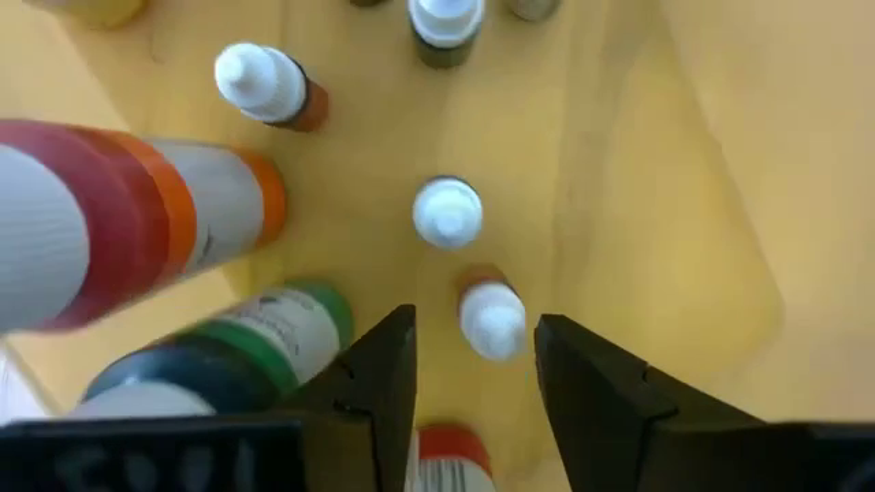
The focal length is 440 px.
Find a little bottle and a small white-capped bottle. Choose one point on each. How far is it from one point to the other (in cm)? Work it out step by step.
Little bottle: pixel (490, 305), depth ≈ 11.2 cm
Small white-capped bottle: pixel (265, 84), depth ≈ 10.0 cm
Gap in the image plane ≈ 7.4 cm
Depth gap = 11.2 − 10.0 = 1.2 cm
Total distance = √(gap in the image plane² + depth gap²) = √(7.4² + 1.2²) = 7.5 cm
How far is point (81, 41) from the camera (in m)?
0.136
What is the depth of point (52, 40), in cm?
13.5
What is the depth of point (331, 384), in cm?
6.6
